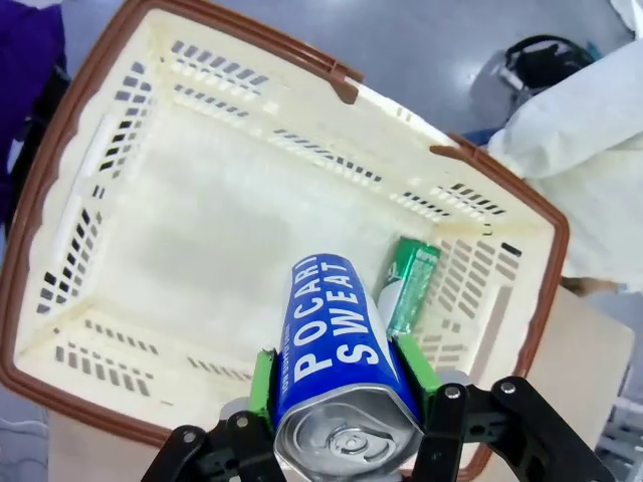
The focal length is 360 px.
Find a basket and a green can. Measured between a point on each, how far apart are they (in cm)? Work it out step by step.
Basket: at (213, 153), depth ≈ 36.0 cm
Green can: at (416, 258), depth ≈ 40.9 cm
Offset in the image plane ≈ 24.9 cm
Depth offset = 40.9 - 36.0 = 4.9 cm
Distance = √(offset in the image plane² + depth offset²) = √(24.9² + 4.9²) = 25.4 cm
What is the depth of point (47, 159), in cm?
15.4
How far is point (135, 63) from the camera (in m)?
0.202
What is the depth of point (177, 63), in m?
0.244
